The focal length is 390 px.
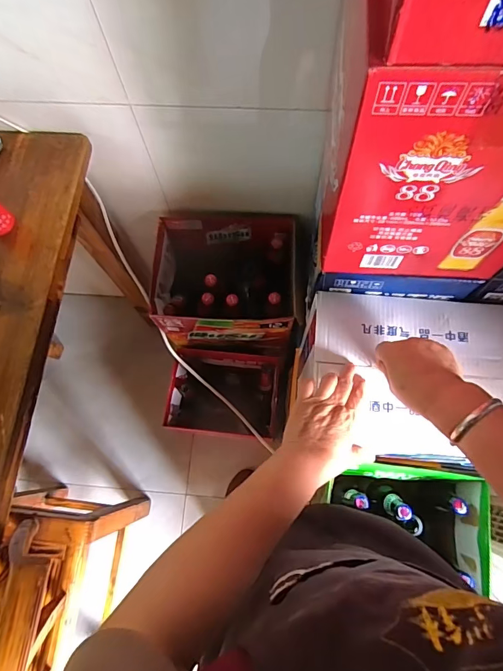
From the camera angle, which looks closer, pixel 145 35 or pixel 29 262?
pixel 145 35

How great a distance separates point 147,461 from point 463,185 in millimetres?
1129

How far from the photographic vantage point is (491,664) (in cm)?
17.8

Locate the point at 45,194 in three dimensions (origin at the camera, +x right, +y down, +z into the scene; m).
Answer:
(-0.327, -0.224, 0.626)

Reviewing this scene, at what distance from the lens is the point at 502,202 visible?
1.163 feet

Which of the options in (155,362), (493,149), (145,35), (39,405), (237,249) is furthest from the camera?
(155,362)

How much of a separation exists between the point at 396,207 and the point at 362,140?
0.094m

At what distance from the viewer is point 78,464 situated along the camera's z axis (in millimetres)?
1195

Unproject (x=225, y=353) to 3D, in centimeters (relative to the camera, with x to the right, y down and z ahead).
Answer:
(-6.7, 4.6, 102.5)

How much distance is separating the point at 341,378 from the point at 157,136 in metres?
0.523

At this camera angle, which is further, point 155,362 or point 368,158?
point 155,362

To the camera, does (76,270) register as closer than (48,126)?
No

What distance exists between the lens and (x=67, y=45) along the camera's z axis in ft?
1.792

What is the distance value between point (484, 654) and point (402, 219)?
0.338 m

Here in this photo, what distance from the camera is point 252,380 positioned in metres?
1.226

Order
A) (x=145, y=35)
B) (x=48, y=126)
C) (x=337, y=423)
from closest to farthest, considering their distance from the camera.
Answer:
1. (x=337, y=423)
2. (x=145, y=35)
3. (x=48, y=126)

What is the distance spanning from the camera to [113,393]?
1.276m

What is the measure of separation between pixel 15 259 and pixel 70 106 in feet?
0.875

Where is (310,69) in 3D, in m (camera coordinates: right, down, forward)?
(0.088, -0.399, 0.592)

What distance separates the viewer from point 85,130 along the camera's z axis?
0.673 m

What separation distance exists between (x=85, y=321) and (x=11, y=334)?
2.491 feet

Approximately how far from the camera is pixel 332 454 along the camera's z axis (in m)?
0.437

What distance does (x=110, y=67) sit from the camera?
0.565 m
